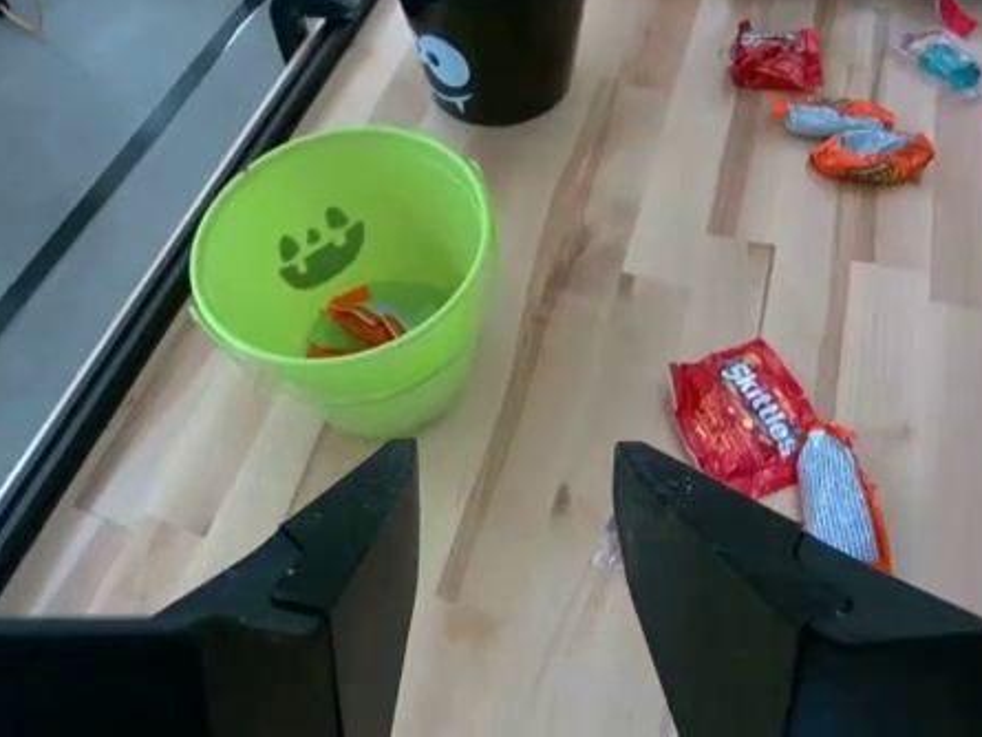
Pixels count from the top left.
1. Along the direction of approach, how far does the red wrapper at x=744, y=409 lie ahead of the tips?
25.5 centimeters along the approach axis.
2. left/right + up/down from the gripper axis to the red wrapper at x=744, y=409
Shift 14.6 centimeters right and 10.8 centimeters down.
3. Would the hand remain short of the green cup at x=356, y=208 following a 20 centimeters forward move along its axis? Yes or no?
yes
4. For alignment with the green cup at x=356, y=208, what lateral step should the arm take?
Best guess: 6.9 centimeters left.
